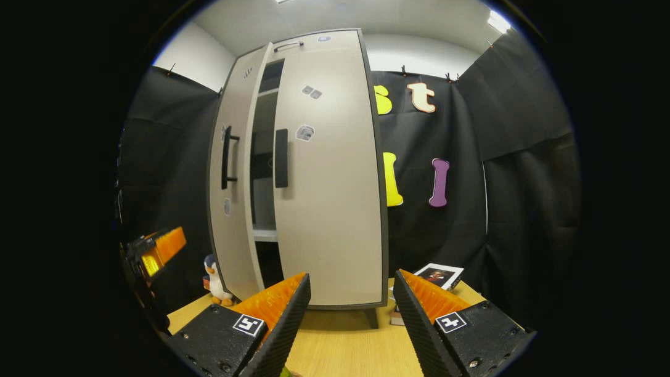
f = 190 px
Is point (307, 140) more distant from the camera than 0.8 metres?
Nope.
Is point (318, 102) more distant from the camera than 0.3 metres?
Yep.
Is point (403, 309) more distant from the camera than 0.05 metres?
Yep.
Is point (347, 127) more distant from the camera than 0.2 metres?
Yep.
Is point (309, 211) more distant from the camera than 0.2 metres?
Yep.
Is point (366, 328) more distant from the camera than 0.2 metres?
Yep.
